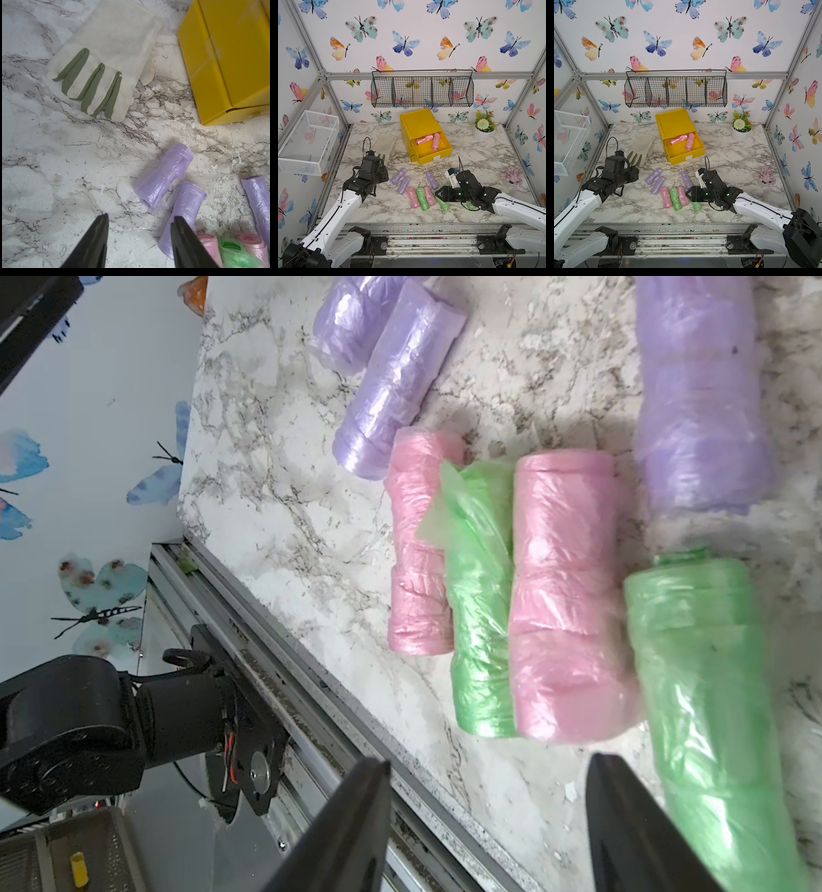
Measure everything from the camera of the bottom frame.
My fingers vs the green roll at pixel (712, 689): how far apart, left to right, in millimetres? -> right 68 mm
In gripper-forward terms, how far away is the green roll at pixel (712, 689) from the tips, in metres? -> ~0.035 m
